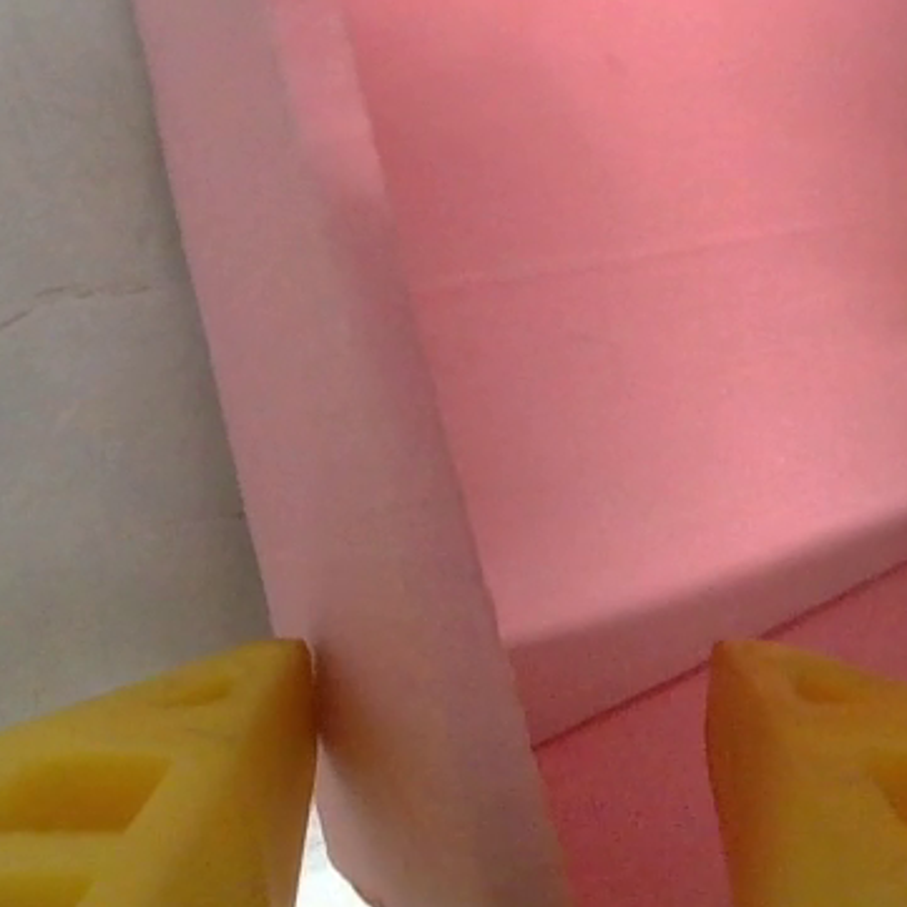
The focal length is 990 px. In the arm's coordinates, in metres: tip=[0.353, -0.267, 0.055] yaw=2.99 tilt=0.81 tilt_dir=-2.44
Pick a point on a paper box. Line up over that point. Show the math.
Paper box: at (604, 61)
Going straight down, the gripper lands at: (358, 641)
Error right in the picture: about 0.034 m
Error up in the picture: about 0.077 m
Picture right, in the arm's axes = (cos(yaw), sin(yaw)) = (cos(2.99), sin(2.99)) = (-0.989, 0.151)
Picture up, in the arm's axes = (-sin(yaw), cos(yaw)) = (-0.151, -0.989)
Move = error right * picture right + error up * picture up = 0.034 * (-0.989, 0.151) + 0.077 * (-0.151, -0.989) = (-0.045, -0.071) m
Goal = tip + move = (0.353, -0.267) + (-0.045, -0.071) = (0.308, -0.338) m
Length of the move = sqrt((-0.045)^2 + (-0.071)^2) = 0.084 m
Lined up to begin with (within 0.02 m)? 0.084 >= 0.02, so no
